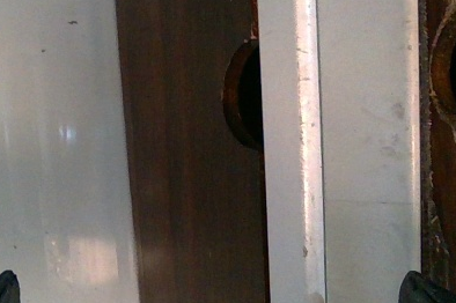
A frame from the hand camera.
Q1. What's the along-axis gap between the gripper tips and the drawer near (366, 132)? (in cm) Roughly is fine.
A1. 3 cm

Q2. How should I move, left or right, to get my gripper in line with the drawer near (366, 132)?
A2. right

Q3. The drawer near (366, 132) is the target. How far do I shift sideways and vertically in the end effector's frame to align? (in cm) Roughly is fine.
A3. right: 4 cm, up: 2 cm

